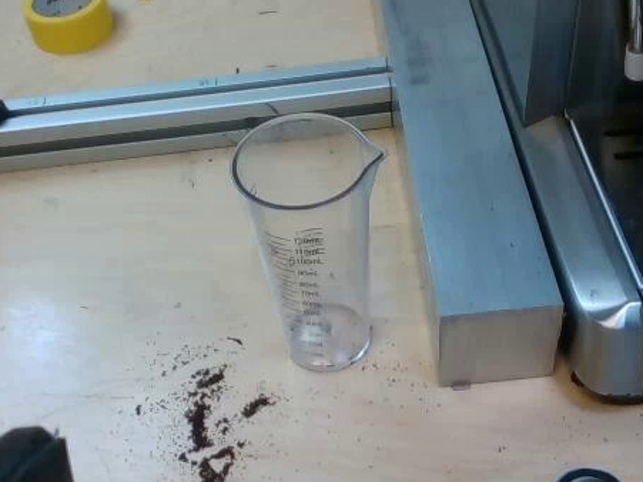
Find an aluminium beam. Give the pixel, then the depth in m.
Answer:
(456, 170), 0.411 m

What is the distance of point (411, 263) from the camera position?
439 mm

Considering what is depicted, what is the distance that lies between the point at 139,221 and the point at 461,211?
188 millimetres

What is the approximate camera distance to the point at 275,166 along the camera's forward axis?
36.0 cm

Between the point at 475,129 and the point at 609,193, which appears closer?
the point at 609,193

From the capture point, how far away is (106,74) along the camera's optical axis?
572 mm

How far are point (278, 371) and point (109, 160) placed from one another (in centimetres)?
19.5

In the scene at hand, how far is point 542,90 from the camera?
40.9 centimetres

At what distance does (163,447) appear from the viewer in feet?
1.24

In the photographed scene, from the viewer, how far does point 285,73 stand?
52.4 centimetres

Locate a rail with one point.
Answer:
[144,103]

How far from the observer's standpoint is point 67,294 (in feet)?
1.47

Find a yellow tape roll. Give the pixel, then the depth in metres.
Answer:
(69,14), 0.589 metres

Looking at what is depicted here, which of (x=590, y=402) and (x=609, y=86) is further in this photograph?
(x=609, y=86)

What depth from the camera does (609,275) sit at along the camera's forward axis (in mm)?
349

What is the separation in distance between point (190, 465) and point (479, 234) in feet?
0.53

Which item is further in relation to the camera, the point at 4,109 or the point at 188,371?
the point at 4,109

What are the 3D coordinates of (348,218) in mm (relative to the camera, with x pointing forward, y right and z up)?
(332, 10, 8)

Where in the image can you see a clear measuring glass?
(304, 243)

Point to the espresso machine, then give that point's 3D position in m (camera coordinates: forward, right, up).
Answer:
[628,153], at (0.394, 0.139, 0.040)

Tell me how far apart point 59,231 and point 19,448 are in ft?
1.28

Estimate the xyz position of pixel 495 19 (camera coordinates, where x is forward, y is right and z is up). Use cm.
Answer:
(46.6, 9.2, 11.7)
